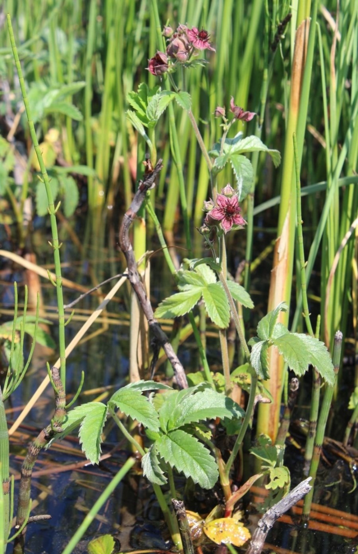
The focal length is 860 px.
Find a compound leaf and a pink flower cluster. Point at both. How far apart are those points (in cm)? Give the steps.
Compound leaf: at (189, 457), depth: about 60.6 cm
Pink flower cluster: at (179, 47), depth: about 62.7 cm
Offset across the image: about 29.5 cm
Depth offset = 62.7 - 60.6 = 2.1 cm
Straight-line distance = sqrt(offset across the image^2 + depth offset^2) = sqrt(29.5^2 + 2.1^2) = 29.6 cm
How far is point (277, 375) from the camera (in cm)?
73.0
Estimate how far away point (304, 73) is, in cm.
68.6
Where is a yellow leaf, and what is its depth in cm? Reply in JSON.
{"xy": [227, 532], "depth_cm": 67.0}
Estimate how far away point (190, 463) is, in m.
0.60
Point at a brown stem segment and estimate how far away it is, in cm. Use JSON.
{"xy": [136, 277], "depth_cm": 70.5}
